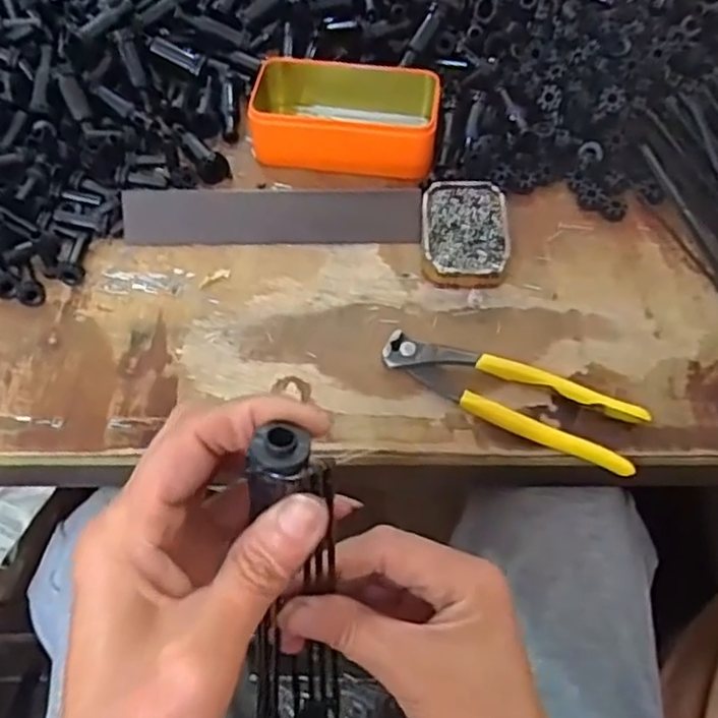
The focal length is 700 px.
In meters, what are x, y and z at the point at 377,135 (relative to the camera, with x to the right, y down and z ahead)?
(0.014, -0.169, 0.530)

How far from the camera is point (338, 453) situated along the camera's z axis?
0.44 metres

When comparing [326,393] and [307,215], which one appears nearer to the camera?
[326,393]

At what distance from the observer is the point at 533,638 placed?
0.43m

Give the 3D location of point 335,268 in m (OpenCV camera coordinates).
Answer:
(-0.017, -0.065, 0.509)

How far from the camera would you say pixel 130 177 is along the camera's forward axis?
1.777 ft

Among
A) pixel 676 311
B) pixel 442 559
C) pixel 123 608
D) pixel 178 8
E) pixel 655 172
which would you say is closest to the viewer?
pixel 123 608

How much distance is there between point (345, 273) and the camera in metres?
0.51

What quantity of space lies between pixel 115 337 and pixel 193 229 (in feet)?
0.35

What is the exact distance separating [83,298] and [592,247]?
0.37 meters

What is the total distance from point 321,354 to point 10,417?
20.1cm

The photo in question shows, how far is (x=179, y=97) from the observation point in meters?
0.58

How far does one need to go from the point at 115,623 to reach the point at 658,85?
54.8cm

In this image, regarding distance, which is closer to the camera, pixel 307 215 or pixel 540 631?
pixel 540 631

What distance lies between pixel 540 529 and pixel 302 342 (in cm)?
19.8

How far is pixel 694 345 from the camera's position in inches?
18.48

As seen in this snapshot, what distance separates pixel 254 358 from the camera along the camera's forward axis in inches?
18.39

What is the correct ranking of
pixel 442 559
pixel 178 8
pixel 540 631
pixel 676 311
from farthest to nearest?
pixel 178 8
pixel 676 311
pixel 540 631
pixel 442 559

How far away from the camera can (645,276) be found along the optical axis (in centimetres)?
50.1

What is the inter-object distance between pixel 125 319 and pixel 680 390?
37.1 centimetres

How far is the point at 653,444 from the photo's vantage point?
429 millimetres

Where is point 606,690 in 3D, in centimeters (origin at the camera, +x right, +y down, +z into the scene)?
(14.5, 19.4, 41.1)

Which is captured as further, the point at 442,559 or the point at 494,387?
the point at 494,387
